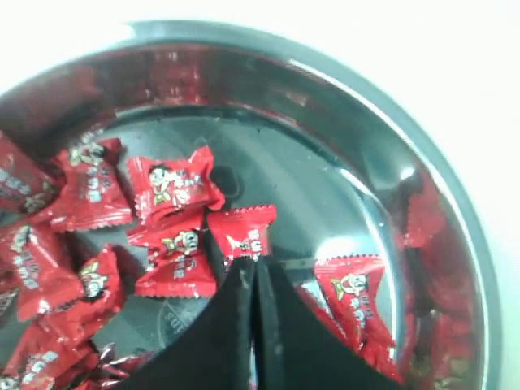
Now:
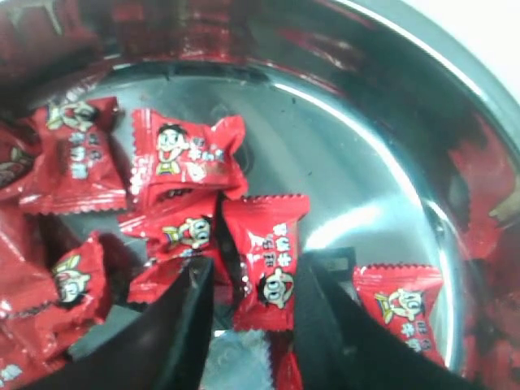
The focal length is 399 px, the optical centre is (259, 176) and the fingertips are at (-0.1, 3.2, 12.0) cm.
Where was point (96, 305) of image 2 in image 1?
[113, 298]
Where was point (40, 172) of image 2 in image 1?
[65, 199]
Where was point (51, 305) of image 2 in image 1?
[79, 301]
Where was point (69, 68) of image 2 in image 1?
[81, 117]
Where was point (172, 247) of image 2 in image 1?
[169, 254]
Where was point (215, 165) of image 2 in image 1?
[196, 187]
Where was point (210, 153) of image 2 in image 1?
[190, 179]
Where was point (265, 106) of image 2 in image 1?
[236, 136]
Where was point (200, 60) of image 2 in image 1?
[183, 105]
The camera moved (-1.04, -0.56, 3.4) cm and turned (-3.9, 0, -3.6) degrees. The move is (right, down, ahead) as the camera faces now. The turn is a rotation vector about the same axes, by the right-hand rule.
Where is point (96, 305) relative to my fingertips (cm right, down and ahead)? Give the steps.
Same point in image 1: (113, 298)
Lens distortion: small
Corrected for the turn = (113, 298) rotated by (3.9, 0, 3.6) degrees = (109, 260)
Parallax in y = 260 − 305 = -45 px
Pixels from centre = 260 − 176 = 84 px
Depth = (focal length × move down − pixels from centre × move ahead) ÷ parallax = (399 × (-0.56) − 84 × 3.4) ÷ (-45) = (-223.44 − 285.6) ÷ (-45) = -509.04 ÷ (-45) = 11.3 cm
Right of the camera = (x − centre x) × depth ÷ focal length = (96 − 259) × 11.3 ÷ 399 = -4.6 cm
Down from the camera = (y − centre y) × depth ÷ focal length = (305 − 176) × 11.3 ÷ 399 = 3.7 cm
From the fingertips = (right, down, depth) − fingertips = (-4.6, 3.7, 11.3) − (-0.1, 3.2, 12.0) = (-4.5, 0.5, -0.7) cm
Between the fingers? maybe
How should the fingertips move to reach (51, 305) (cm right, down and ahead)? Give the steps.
Same point in image 1: (79, 301)
Lens distortion: small
Corrected for the turn = (79, 301) rotated by (3.9, 0, 3.6) degrees = (76, 261)
Parallax in y = 261 − 305 = -44 px
Pixels from centre = 261 − 176 = 85 px
Depth = (focal length × move down − pixels from centre × move ahead) ÷ parallax = (399 × (-0.56) − 85 × 3.4) ÷ (-44) = (-223.44 − 289) ÷ (-44) = -512.44 ÷ (-44) = 11.6 cm
Right of the camera = (x − centre x) × depth ÷ focal length = (51 − 259) × 11.6 ÷ 399 = -6.0 cm
Down from the camera = (y − centre y) × depth ÷ focal length = (305 − 176) × 11.6 ÷ 399 = 3.8 cm
From the fingertips = (right, down, depth) − fingertips = (-6.0, 3.8, 11.6) − (-0.1, 3.2, 12.0) = (-5.9, 0.6, -0.4) cm
Between the fingers? no
